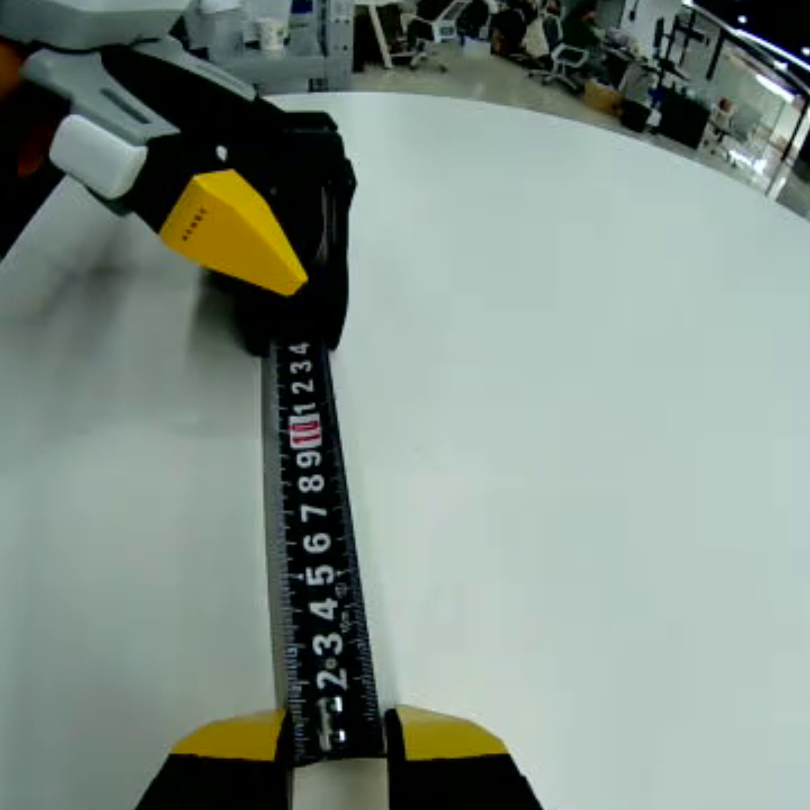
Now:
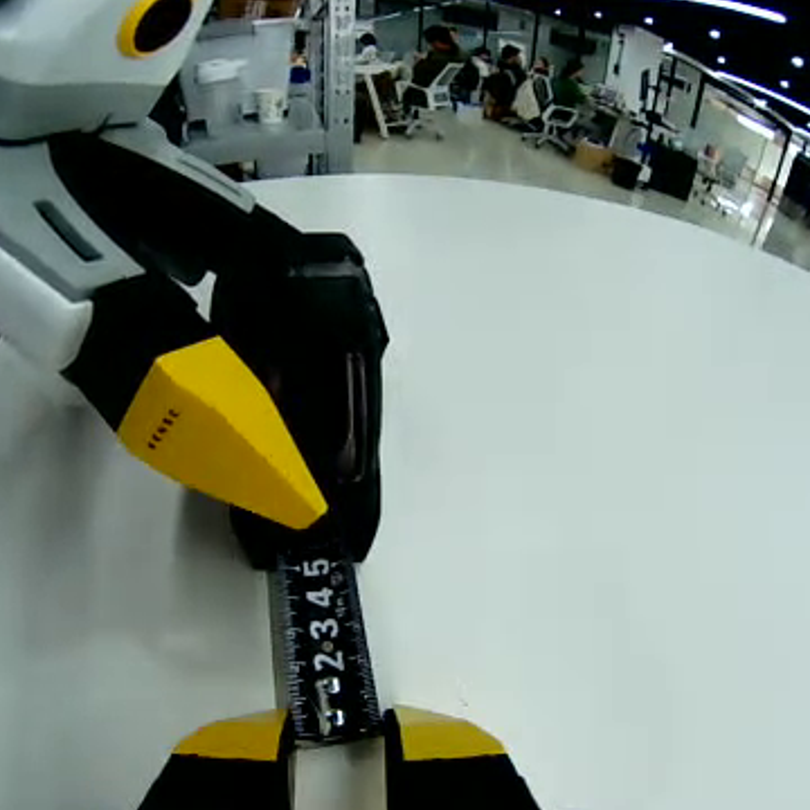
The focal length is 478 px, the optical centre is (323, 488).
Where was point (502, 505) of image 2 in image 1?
[454, 330]
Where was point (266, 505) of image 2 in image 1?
[264, 276]
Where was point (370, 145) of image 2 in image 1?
[373, 74]
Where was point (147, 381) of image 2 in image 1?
[185, 192]
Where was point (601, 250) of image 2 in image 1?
[575, 164]
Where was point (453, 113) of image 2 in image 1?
[459, 47]
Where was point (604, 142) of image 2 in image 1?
[613, 85]
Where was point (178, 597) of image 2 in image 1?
[184, 390]
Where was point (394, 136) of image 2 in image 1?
[398, 66]
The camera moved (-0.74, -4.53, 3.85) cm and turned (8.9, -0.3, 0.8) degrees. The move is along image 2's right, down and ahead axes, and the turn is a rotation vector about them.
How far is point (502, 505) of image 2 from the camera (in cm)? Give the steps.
In image 1: (454, 330)
Lens distortion: too large to triangulate
Estimated depth ≈ 16.7 cm
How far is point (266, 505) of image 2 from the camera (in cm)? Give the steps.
In image 1: (264, 276)
Lens distortion: too large to triangulate
Estimated depth ≈ 11.0 cm
